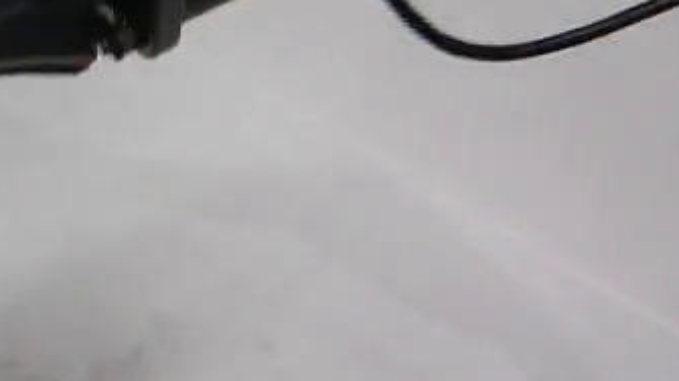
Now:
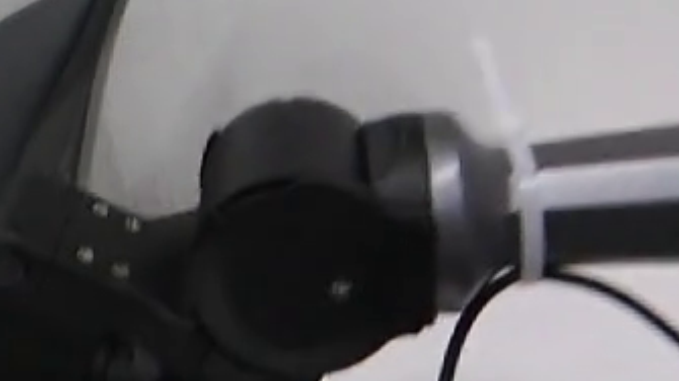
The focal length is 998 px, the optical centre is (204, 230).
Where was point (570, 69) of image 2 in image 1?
out of view
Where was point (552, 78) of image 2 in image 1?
out of view
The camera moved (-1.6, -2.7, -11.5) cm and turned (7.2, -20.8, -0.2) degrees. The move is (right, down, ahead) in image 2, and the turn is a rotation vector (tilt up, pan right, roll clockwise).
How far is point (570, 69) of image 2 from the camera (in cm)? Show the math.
Same point in image 1: out of view, so can't triangulate
Depth by eye: about 89.4 cm
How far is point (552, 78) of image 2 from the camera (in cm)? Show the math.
Same point in image 1: out of view, so can't triangulate
Depth by eye: about 91.1 cm
